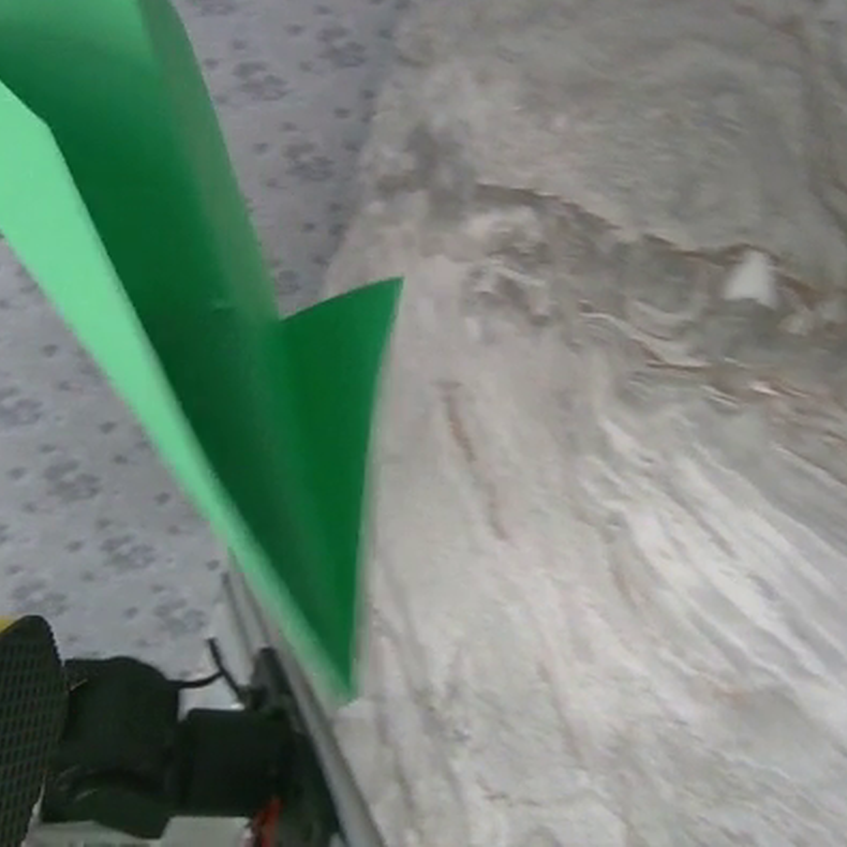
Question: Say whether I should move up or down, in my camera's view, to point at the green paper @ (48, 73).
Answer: up

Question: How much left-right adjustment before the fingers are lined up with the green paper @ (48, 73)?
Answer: 8.4 cm left

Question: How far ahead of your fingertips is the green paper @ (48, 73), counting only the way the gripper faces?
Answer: about 10.9 cm

